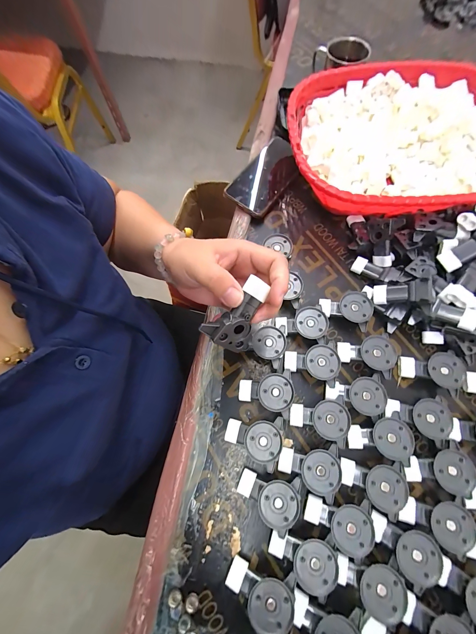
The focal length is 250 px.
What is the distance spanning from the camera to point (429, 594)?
26.4 centimetres

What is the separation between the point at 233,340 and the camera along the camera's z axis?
0.731ft

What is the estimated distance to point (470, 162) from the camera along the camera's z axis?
39.5 centimetres

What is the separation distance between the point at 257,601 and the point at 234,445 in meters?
0.138

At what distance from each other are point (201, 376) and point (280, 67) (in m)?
0.638

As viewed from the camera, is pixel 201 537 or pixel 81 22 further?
pixel 81 22

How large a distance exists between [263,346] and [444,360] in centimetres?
22.5

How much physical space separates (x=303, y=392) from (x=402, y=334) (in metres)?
0.163

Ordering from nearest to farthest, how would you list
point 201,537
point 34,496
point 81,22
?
1. point 34,496
2. point 201,537
3. point 81,22

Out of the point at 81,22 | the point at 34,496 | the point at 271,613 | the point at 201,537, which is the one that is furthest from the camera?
the point at 81,22

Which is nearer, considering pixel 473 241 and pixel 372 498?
pixel 372 498

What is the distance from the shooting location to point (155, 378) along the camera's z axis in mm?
350

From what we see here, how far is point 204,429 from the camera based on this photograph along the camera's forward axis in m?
0.316

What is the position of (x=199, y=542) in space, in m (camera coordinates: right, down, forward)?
(-0.043, 0.251, 0.279)

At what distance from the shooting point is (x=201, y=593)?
10.42 inches

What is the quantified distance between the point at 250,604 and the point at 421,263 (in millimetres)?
430

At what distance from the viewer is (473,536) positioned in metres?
0.256

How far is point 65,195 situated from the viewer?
227 mm

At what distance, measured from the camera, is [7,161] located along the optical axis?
18.9 cm

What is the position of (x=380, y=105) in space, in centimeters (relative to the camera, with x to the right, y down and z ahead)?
(23.6, -34.9, 41.3)

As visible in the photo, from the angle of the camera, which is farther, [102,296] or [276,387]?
[276,387]

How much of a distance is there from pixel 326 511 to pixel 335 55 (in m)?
0.707

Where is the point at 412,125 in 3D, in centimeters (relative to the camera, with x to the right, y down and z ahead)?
(28.1, -30.8, 40.3)
